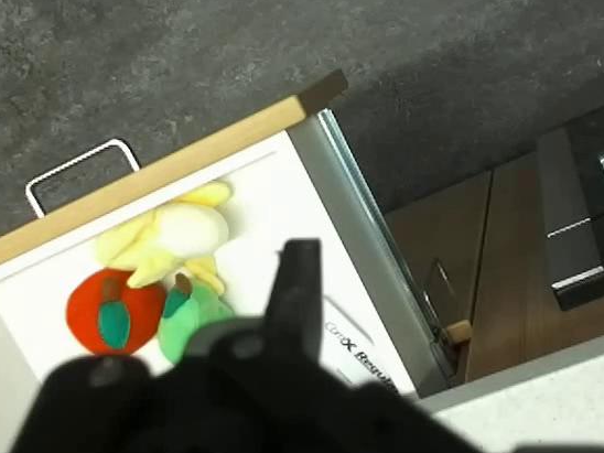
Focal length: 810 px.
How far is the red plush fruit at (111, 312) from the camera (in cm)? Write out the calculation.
Physical size ~ 8.0 cm
Edge pixels: (68, 298), (157, 327)
Apparent size = sqrt((157 - 68)**2 + (327 - 298)**2) = 94 px
Distance from the camera = focal length * physical size / apparent size = 810 * 8.0 / 94 = 68.9 cm
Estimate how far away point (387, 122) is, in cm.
140.4
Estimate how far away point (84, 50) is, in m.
1.492
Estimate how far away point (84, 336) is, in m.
0.696
